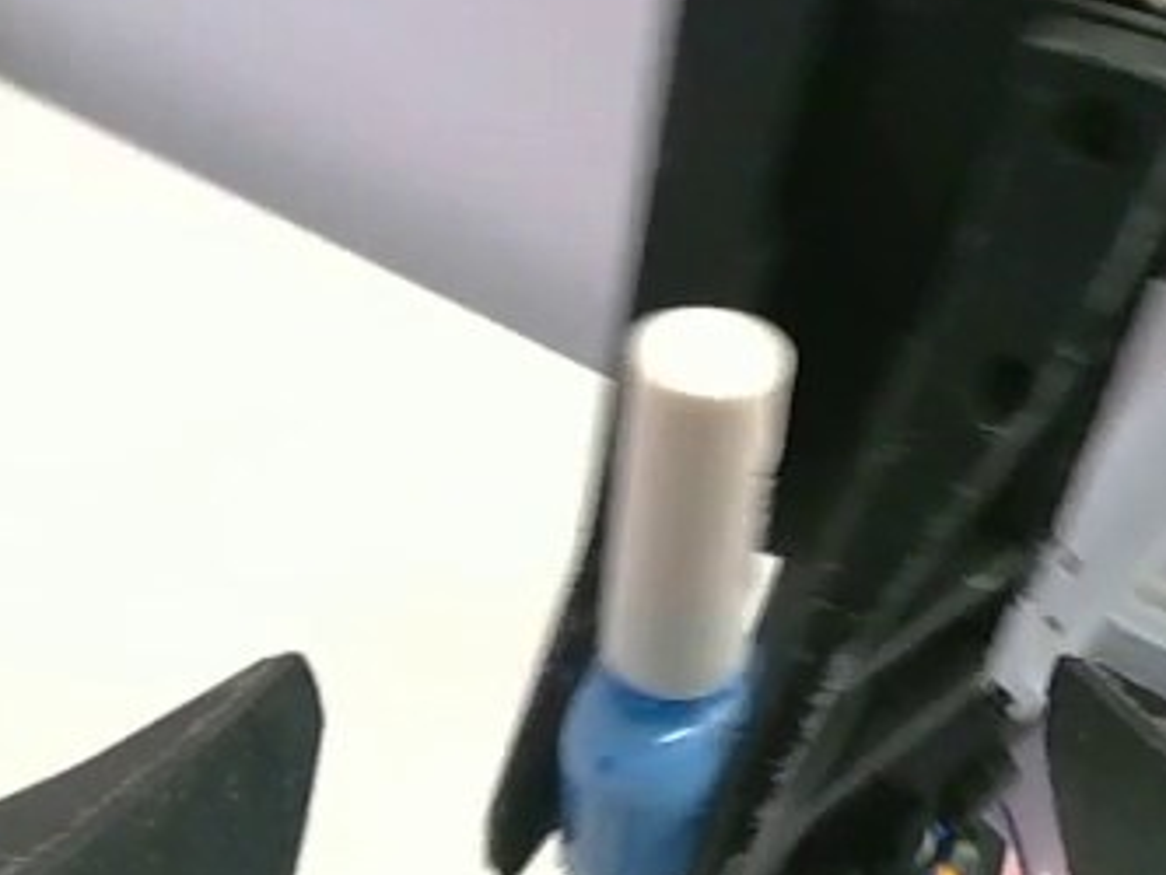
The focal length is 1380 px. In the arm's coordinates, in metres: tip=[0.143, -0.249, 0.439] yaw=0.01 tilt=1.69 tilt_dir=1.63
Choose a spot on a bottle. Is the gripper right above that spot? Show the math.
Bottle: at (653, 722)
Where the gripper would land: (616, 790)
Offset right in the image ≈ 0.002 m
Offset up in the image ≈ 0.006 m
Image right, in the arm's axes = (cos(yaw), sin(yaw)) = (cos(0.01), sin(0.01)) = (1.000, 0.010)
Image up, in the arm's axes = (-sin(yaw), cos(yaw)) = (-0.010, 1.000)
Move = offset right × image right + offset up × image up = 0.002 × (1.000, 0.010) + 0.006 × (-0.010, 1.000) = (0.002, 0.006) m
New position = tip + move = (0.143, -0.249) + (0.002, 0.006) = (0.145, -0.243) m
Distance to move = √(0.002² + 0.006²) = 0.006 m
Lined up (within 0.02 m)? 0.006 < 0.02, so yes
